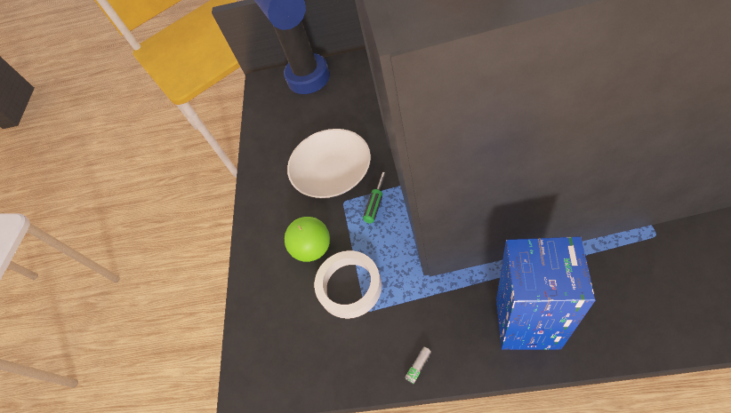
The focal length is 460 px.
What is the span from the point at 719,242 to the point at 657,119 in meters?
0.312

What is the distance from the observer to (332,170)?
0.843 m

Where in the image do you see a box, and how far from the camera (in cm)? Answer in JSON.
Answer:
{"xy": [542, 292], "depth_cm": 46.5}

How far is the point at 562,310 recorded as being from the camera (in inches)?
18.95

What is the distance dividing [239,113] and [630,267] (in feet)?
5.963

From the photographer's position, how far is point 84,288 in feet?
5.778

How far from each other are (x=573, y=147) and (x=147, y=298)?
1630 mm

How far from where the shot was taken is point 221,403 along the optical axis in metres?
0.664

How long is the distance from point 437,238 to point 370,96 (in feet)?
1.413

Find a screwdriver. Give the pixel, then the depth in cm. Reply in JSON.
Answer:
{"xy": [373, 202], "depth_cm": 76.8}

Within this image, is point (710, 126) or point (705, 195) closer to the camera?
point (710, 126)

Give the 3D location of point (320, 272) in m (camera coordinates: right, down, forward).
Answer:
(-0.070, 0.103, 0.717)

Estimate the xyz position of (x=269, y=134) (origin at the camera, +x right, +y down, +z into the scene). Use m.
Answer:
(-0.194, -0.146, 0.926)

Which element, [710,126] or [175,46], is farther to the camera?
[175,46]

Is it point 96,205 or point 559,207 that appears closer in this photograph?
point 559,207

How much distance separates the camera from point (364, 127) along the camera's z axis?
88.8cm

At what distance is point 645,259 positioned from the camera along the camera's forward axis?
0.657 m

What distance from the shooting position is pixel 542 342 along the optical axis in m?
0.589

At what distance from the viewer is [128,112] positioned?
2260 mm

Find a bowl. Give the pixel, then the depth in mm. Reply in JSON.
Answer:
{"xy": [328, 162], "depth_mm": 854}
